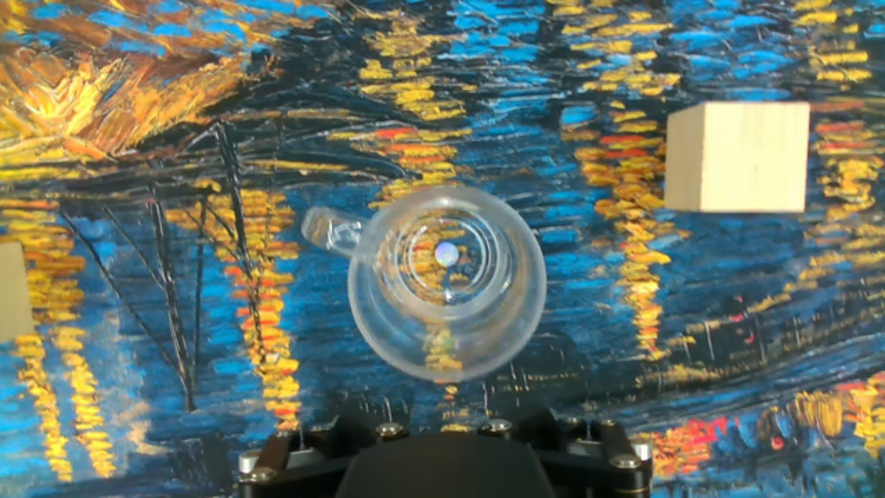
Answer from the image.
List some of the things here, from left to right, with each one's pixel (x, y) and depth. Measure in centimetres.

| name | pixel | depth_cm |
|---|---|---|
| light wooden block | [15, 306] | 40.1 |
| light wooden block | [722, 157] | 34.9 |

